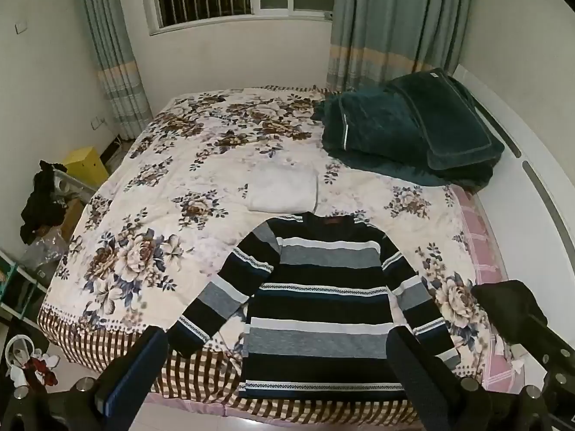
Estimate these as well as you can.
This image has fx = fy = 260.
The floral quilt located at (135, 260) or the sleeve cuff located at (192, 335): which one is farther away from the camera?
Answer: I think the floral quilt.
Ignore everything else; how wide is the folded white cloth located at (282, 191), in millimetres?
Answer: Something like 250 mm.
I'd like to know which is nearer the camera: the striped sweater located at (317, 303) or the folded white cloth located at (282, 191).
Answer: It looks like the striped sweater is nearer.
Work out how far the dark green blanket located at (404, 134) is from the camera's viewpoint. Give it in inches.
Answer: It's about 37.4 in away.
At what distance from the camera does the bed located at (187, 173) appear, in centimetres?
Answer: Somewhere near 103.5 cm.
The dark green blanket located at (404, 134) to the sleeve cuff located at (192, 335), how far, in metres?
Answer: About 1.090 m.
